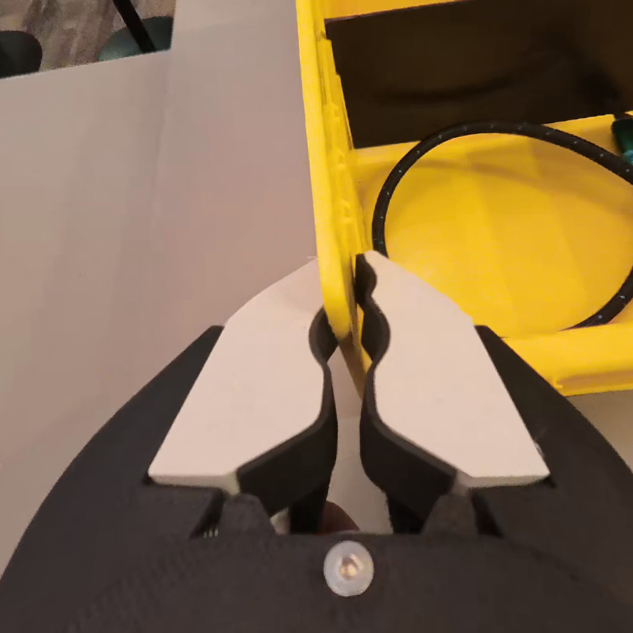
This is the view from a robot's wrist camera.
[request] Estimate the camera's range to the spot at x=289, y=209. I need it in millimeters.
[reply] 233 millimeters
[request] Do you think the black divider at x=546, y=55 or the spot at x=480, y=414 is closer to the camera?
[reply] the spot at x=480, y=414
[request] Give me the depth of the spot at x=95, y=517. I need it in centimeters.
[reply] 6.3 centimeters
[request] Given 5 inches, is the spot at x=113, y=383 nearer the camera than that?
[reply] no
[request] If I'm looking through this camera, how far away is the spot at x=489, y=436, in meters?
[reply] 0.068 meters
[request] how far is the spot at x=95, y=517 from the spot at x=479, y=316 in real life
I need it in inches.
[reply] 6.6 inches
